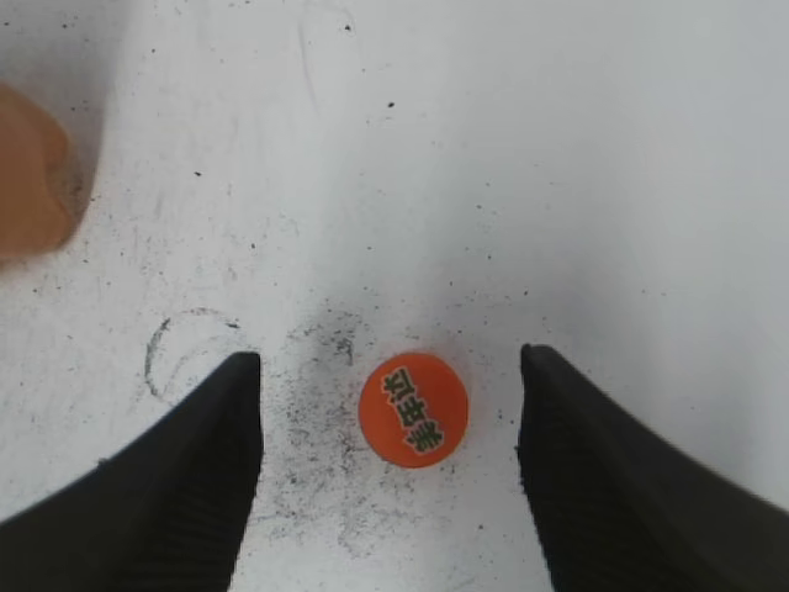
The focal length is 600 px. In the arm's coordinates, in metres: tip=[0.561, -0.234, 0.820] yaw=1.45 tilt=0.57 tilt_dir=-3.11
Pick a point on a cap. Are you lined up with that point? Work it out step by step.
Cap: pixel (413, 411)
Going straight down, the gripper lands at: (402, 390)
Error right in the picture ≈ 0.004 m
Error up in the picture ≈ -0.006 m
Picture right, in the arm's axes = (cos(yaw), sin(yaw)) = (cos(1.45), sin(1.45)) = (0.121, 0.993)
Picture up, in the arm's axes = (-sin(yaw), cos(yaw)) = (-0.993, 0.121)
Move = error right × picture right + error up × picture up = 0.004 × (0.121, 0.993) + (-0.006) × (-0.993, 0.121) = (0.006, 0.003) m
Goal = tip + move = (0.561, -0.234) + (0.006, 0.003) = (0.567, -0.231) m
Length of the move = √(0.006² + 0.003²) = 0.007 m
Lined up (within 0.02 m)? 0.007 < 0.02, so yes
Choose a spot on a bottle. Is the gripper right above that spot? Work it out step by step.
Bottle: pixel (31, 185)
Going straight down, the gripper lands at: (402, 390)
Error right in the picture ≈ -0.092 m
Error up in the picture ≈ 0.052 m
Picture right, in the arm's axes = (cos(yaw), sin(yaw)) = (cos(1.45), sin(1.45)) = (0.121, 0.993)
Picture up, in the arm's axes = (-sin(yaw), cos(yaw)) = (-0.993, 0.121)
Move = error right × picture right + error up × picture up = -0.092 × (0.121, 0.993) + 0.052 × (-0.993, 0.121) = (-0.063, -0.085) m
Goal = tip + move = (0.561, -0.234) + (-0.063, -0.085) = (0.498, -0.319) m
Length of the move = √((-0.063)² + (-0.085)²) = 0.106 m
Lined up (within 0.02 m)? 0.106 ≥ 0.02, so no
